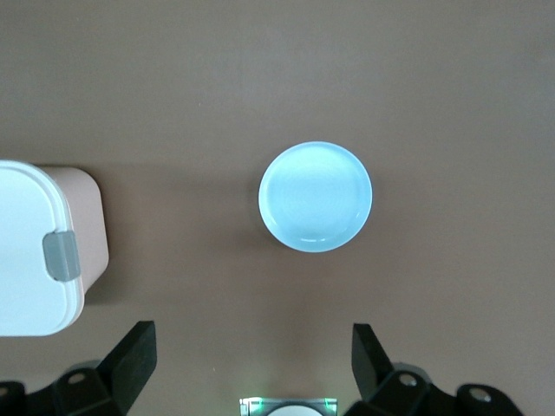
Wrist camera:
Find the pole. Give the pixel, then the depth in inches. The camera can't see the pole from here.
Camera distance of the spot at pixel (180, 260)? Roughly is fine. 23 inches
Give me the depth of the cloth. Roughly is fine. I'd need a view that shows the cloth, and this one doesn't.
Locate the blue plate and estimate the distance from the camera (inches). (315, 196), 22 inches
